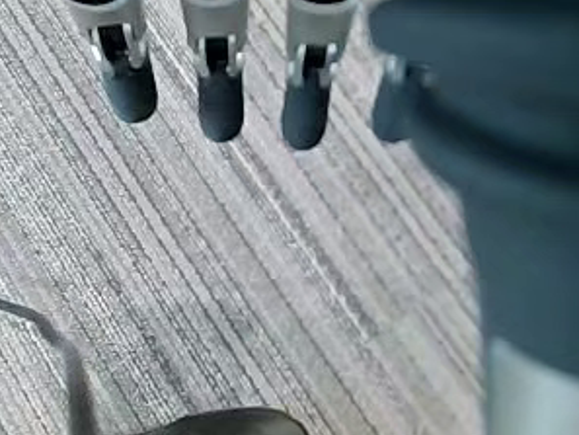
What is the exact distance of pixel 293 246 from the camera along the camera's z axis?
0.55m

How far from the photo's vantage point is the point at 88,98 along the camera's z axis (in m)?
0.58

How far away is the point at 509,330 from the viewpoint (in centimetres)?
6.6

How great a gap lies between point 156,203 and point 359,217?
0.608ft

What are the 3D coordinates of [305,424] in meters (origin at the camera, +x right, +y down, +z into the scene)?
(0.013, 0.173, 0.509)

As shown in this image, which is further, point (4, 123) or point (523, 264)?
point (4, 123)

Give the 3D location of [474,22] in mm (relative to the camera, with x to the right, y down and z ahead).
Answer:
(15, -15, 48)

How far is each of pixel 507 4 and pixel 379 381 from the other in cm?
50.4

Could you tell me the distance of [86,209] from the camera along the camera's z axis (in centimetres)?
55.4

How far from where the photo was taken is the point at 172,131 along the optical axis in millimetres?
576

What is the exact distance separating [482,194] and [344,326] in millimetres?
489

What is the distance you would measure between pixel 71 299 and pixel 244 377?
0.17 m

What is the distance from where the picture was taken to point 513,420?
7.3cm

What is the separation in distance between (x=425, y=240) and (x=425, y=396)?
5.43 inches

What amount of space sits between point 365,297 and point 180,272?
0.545ft

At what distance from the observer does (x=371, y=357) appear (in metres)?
0.53

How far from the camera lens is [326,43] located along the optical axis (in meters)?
0.14

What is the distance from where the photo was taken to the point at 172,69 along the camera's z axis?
23.36 inches

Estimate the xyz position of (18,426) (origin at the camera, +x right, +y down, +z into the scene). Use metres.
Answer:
(-0.222, 0.172, 0.511)

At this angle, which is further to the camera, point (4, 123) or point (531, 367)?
point (4, 123)

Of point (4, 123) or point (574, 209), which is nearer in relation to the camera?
point (574, 209)
